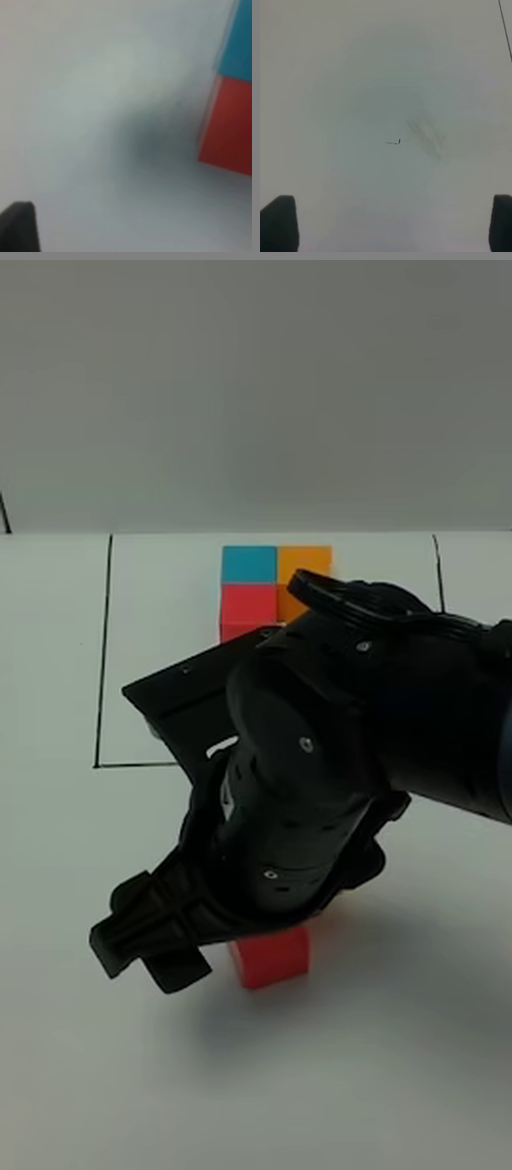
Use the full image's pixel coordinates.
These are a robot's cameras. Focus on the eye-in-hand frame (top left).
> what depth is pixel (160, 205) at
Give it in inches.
8.6
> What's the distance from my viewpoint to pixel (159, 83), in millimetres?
211
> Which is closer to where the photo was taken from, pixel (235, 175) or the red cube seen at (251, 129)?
red cube seen at (251, 129)
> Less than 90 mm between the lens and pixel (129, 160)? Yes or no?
no
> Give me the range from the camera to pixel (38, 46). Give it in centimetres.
21.9
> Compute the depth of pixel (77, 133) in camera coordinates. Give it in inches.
8.7
